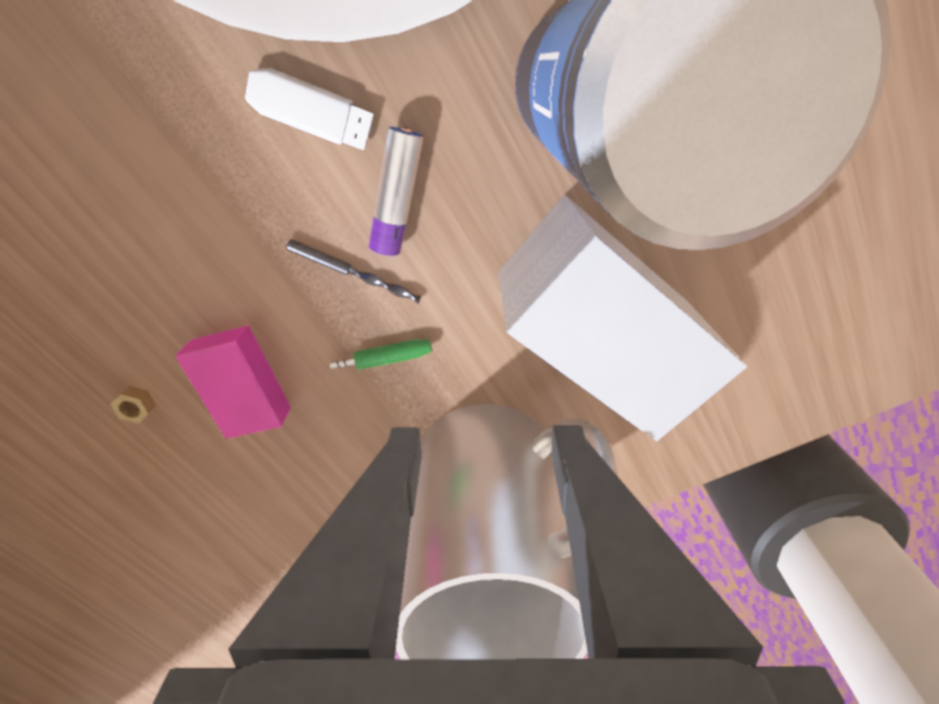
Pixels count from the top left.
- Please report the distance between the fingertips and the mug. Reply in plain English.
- Distance from the claw tips to the mug is estimated at 2.9 in.
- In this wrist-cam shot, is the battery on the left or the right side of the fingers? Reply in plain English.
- The battery is positioned to the gripper's left.
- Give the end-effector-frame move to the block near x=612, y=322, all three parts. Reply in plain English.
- The arm brings its fingertips to the block near x=612, y=322 by translating the gripper 1.8 in right, 0.4 in up and 2.1 in forward.
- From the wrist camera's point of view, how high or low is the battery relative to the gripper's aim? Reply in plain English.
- In the gripper frame, the vertical correction needed to align with the battery is 1.9 in up.
